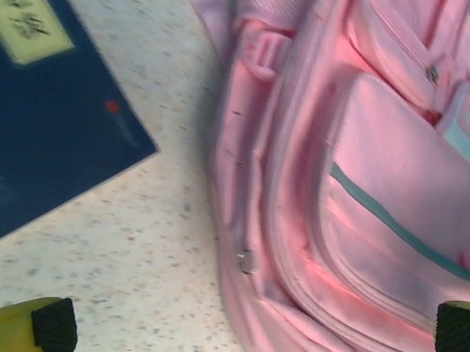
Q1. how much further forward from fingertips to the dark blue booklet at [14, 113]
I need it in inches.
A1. Around 4.9 inches.

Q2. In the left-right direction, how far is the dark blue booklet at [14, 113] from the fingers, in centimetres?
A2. 12.7 centimetres to the left.

